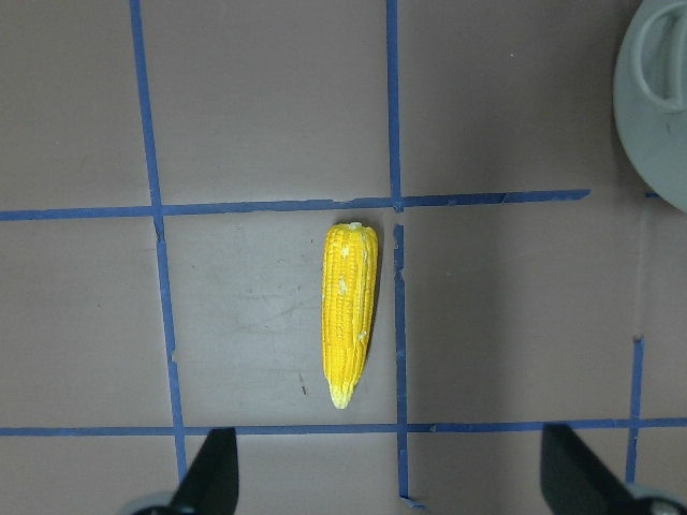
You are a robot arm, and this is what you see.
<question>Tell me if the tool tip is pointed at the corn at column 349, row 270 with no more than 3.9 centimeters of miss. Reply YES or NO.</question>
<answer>YES.</answer>
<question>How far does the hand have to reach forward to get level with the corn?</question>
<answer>28.8 centimeters.</answer>
